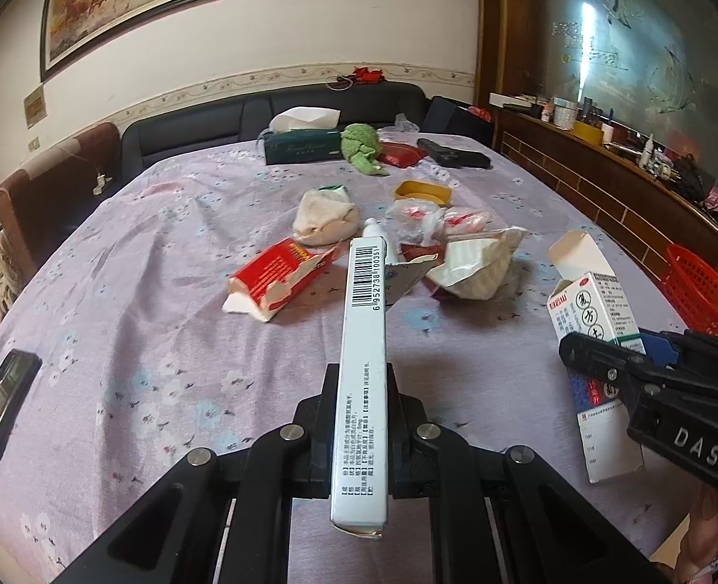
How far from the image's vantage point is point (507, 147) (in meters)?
1.110

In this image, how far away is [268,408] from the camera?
0.534 feet

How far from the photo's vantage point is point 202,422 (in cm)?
15.1

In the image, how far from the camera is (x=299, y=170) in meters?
0.458

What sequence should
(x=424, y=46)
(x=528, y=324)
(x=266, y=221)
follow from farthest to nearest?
(x=424, y=46), (x=266, y=221), (x=528, y=324)

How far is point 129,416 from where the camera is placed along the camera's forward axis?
0.465 feet

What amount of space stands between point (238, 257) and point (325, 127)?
0.353 metres

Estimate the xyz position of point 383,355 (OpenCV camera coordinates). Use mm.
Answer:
(7, 19, 88)

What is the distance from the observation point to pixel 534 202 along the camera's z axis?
40.7cm

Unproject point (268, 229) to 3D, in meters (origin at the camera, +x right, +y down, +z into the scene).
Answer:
(-0.097, -0.067, 0.311)

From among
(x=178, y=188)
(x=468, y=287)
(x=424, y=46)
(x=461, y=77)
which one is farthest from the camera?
(x=461, y=77)

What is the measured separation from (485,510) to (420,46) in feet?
6.415

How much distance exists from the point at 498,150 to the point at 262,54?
4.481ft

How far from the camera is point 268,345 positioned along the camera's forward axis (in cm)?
20.0

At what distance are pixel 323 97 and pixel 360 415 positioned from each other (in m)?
1.595

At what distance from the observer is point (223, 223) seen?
33.5 centimetres

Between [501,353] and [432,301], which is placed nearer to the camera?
[501,353]

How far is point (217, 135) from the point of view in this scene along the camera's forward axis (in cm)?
129.3

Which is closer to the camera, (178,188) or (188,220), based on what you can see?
(188,220)

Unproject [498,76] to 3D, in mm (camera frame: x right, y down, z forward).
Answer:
(653, -1017, 1050)

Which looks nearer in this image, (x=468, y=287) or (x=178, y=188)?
(x=468, y=287)

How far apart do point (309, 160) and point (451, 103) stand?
1.013 meters

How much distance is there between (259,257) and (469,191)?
12.11 inches
